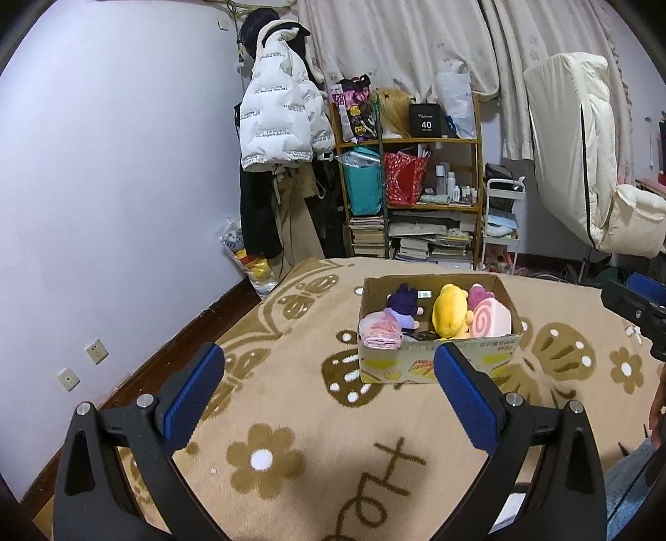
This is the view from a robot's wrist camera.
Is it the case that the surface at 239,267 is closer to the camera than the surface at 243,390? (Y/N) N
In terms of depth, which comes first from the camera: the surface at 312,131 or the surface at 230,383? surface at 230,383
Who is nearer to the camera, the surface at 399,486 or the surface at 282,278? surface at 399,486
What's the camera depth reading for the surface at 539,234? (Unit: centimetres) Round it. Leave out the unit. 114
How far off is the surface at 239,267 from the surface at 539,234? (Unit: centimetres) Round it. Leave out the unit. 182
